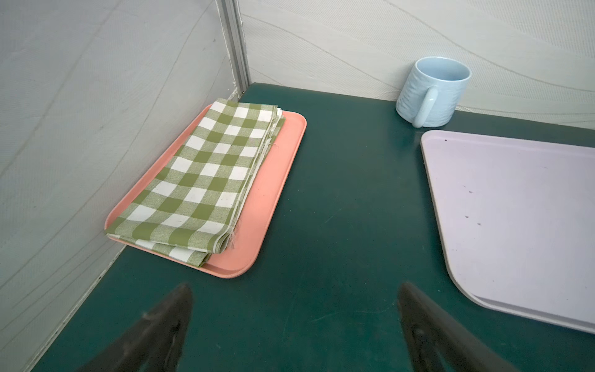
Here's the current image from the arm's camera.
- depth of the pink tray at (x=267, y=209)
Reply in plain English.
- That's 0.29m.
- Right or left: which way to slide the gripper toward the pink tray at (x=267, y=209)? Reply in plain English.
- Should be left.
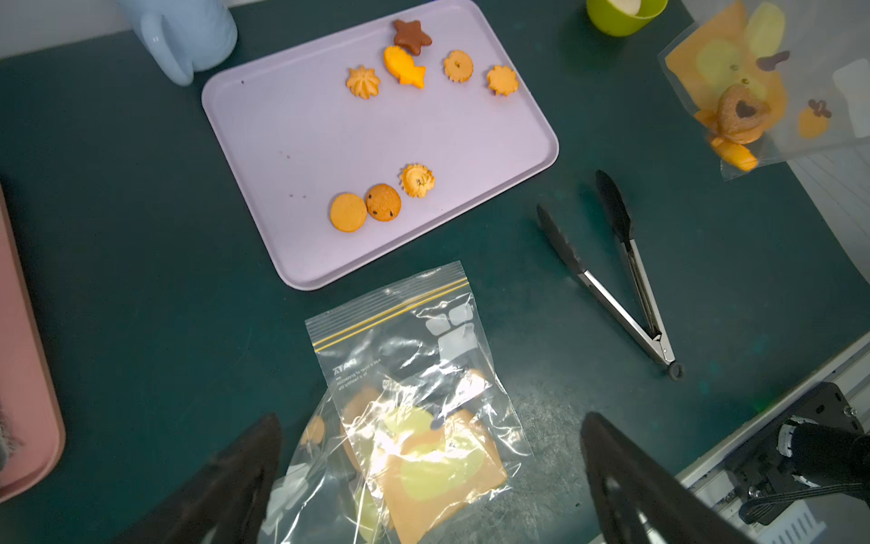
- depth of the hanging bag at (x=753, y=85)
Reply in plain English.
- That's 0.27m.
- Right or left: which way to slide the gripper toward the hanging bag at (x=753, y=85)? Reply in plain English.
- Should be right.
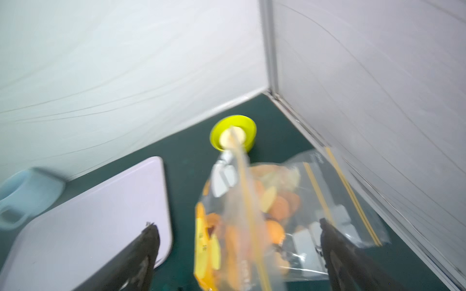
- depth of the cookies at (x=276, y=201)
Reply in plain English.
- That's 0.31m.
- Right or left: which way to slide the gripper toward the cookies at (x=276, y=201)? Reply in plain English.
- Should be right.
